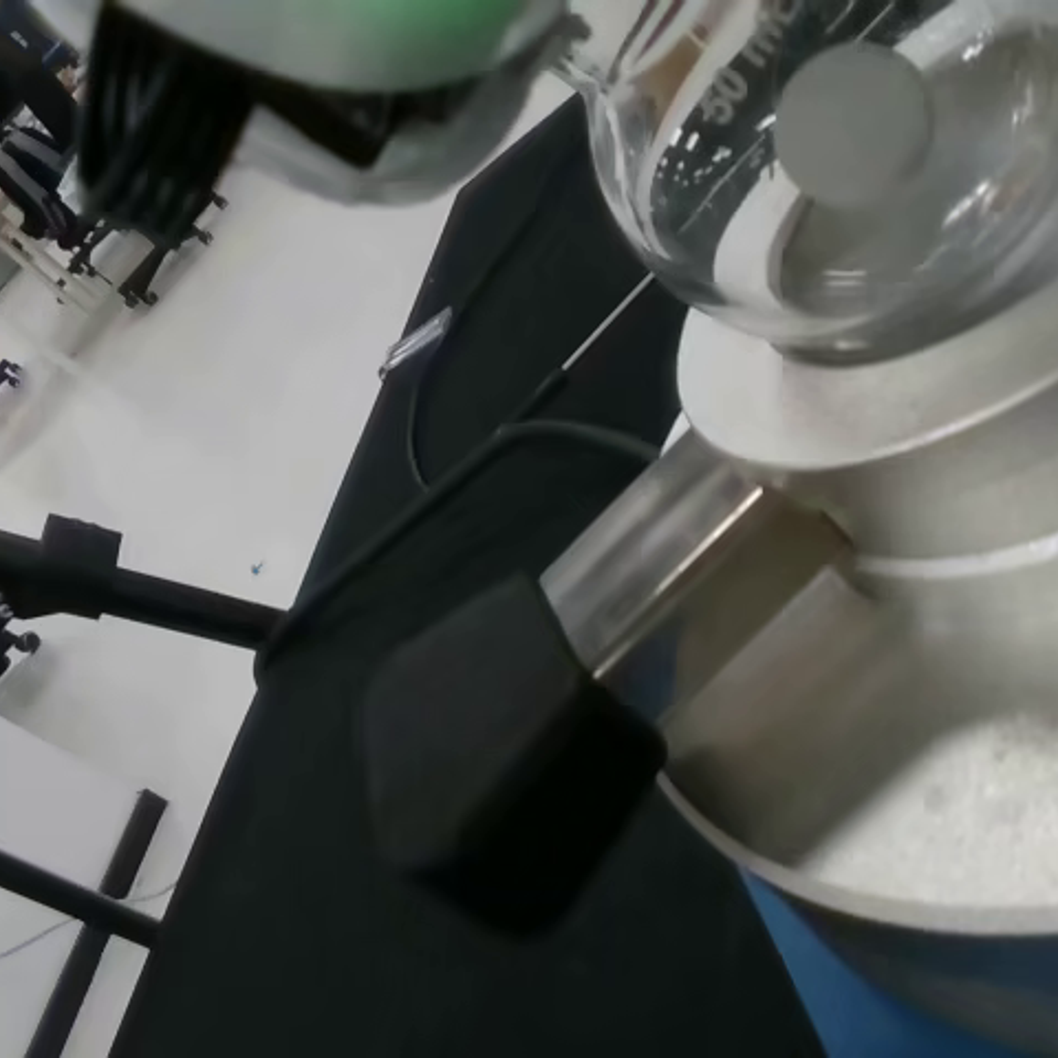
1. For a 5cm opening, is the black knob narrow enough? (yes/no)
yes
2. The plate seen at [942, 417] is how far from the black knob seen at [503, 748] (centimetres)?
5.8
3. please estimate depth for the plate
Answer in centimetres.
12.2
